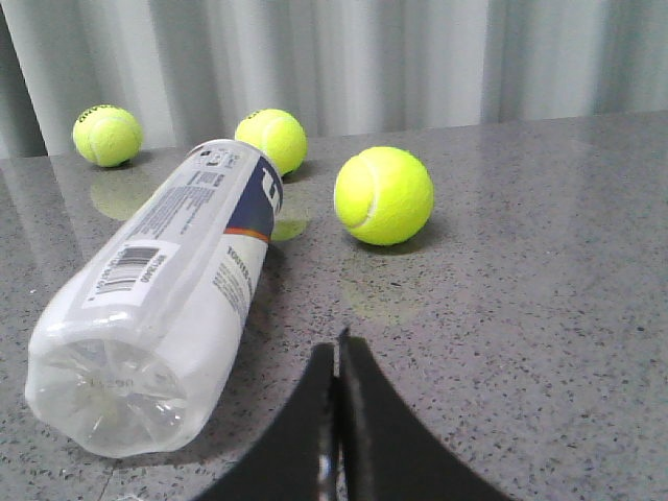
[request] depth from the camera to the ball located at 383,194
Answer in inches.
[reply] 12.6 inches.
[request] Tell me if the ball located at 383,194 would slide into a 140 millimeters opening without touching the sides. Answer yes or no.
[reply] Yes.
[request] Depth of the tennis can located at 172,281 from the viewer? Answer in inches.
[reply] 7.7 inches.
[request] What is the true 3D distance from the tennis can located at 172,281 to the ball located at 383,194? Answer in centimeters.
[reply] 16.0 centimeters.
